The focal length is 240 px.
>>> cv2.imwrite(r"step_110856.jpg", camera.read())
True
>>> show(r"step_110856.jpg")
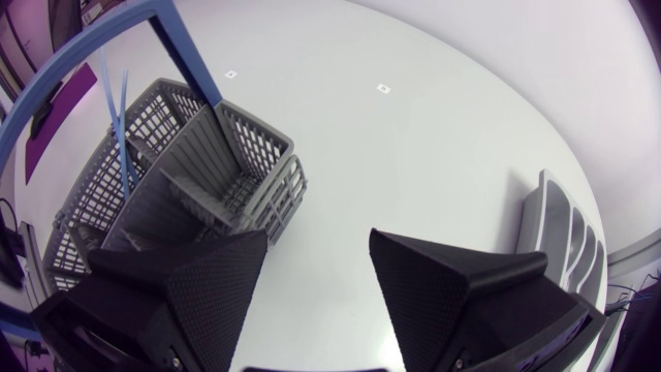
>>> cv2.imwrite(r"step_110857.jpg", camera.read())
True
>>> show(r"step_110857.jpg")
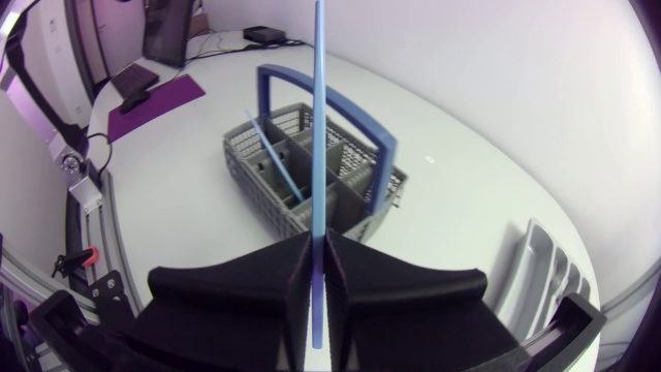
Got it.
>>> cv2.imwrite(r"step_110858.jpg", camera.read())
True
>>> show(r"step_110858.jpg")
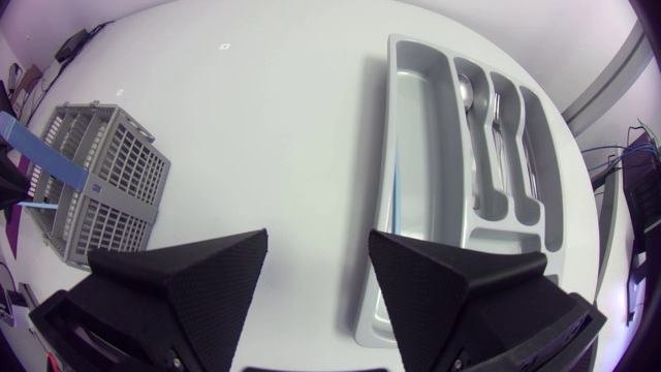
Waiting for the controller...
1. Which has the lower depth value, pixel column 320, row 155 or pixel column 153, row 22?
Pixel column 320, row 155
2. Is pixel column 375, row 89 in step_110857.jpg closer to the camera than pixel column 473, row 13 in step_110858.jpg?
No
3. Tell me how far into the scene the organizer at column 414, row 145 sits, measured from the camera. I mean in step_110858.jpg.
265 mm
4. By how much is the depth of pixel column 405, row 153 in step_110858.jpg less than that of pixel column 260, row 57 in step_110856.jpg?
85 mm
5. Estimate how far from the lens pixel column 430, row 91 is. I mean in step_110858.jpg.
298 mm
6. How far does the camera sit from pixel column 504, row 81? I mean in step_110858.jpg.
257 mm
